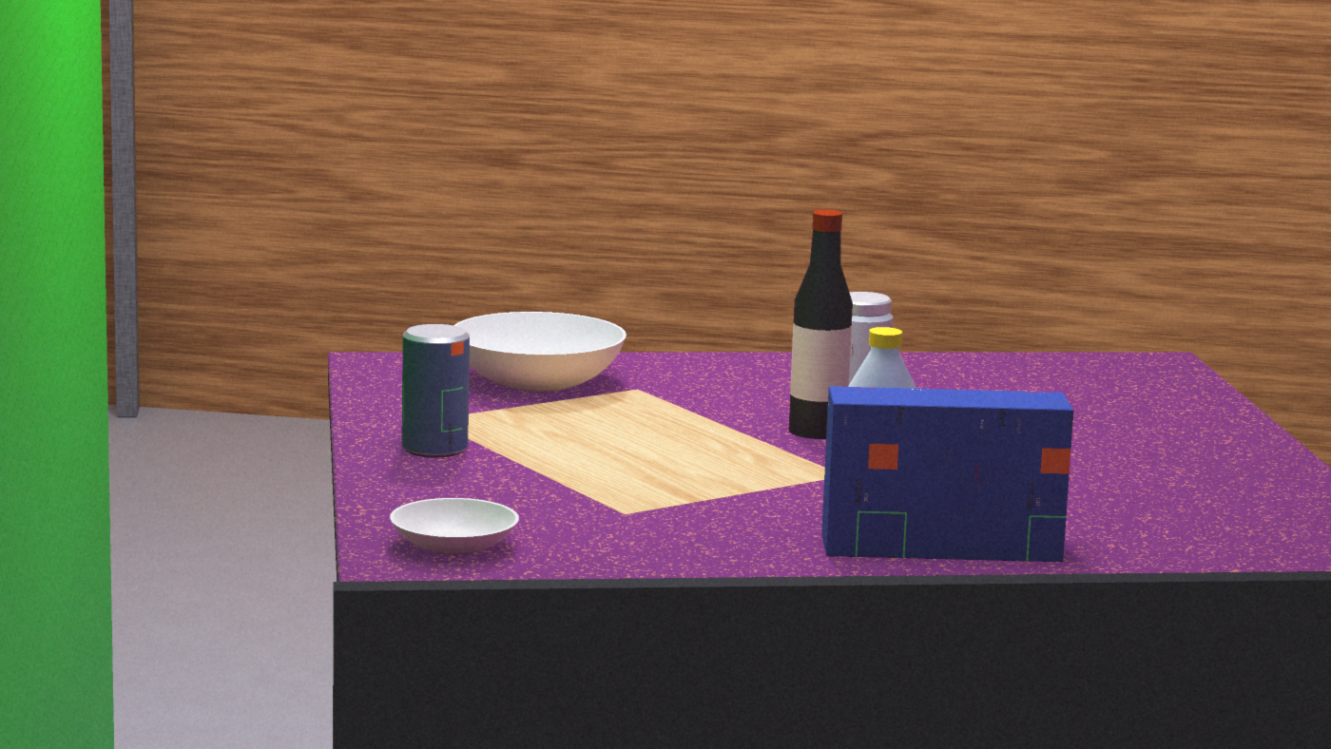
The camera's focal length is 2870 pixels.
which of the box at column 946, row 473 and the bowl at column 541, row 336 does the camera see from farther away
the bowl
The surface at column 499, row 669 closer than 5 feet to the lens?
no
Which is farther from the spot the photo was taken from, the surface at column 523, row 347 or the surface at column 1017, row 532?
the surface at column 523, row 347
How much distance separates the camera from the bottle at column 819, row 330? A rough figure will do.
10 feet
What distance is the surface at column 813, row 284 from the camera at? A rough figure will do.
10 feet
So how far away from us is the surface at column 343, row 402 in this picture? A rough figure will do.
10 feet
